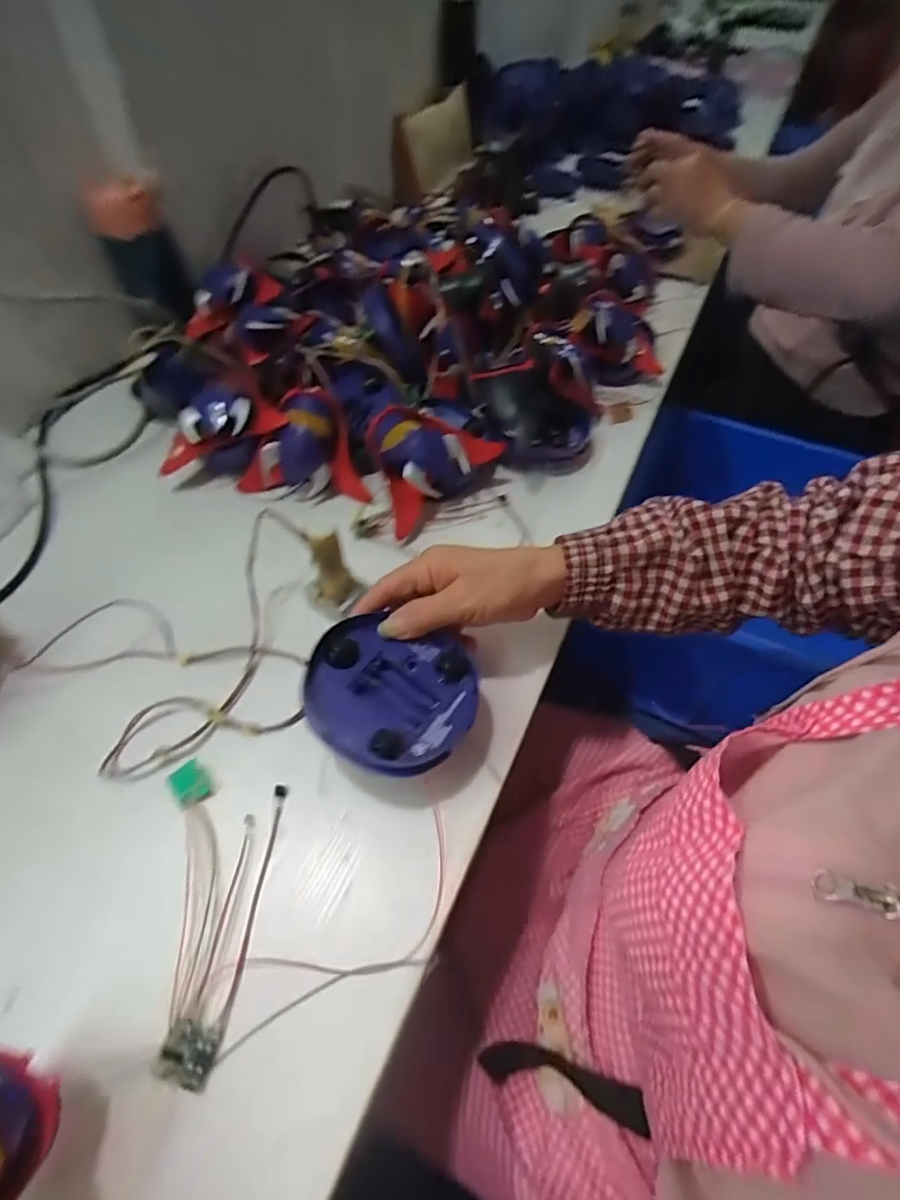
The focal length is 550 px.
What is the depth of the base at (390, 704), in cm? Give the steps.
Endpoints: (301, 695), (479, 695)
Physical size ≈ 11.6 cm
Apparent size = 479 - 301 = 178 px
Depth = focal length * physical size / apparent size = 550 * 11.6 / 178 = 35.8 cm
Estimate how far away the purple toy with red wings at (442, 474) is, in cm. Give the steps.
Endpoints: (394, 537), (504, 442)
Physical size ≈ 13.5 cm
Apparent size = sqrt((504 - 394)^2 + (537 - 442)^2) = 145 px
Depth = focal length * physical size / apparent size = 550 * 13.5 / 145 = 51.2 cm
